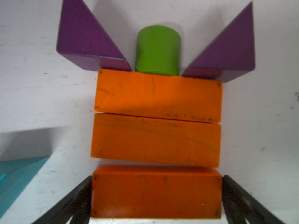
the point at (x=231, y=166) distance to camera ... 0.098 m
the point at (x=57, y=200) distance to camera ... 0.103 m
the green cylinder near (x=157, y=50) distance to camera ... 0.089 m
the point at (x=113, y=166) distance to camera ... 0.097 m
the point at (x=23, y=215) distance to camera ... 0.103 m
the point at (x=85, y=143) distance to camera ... 0.103 m
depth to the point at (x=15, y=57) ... 0.108 m
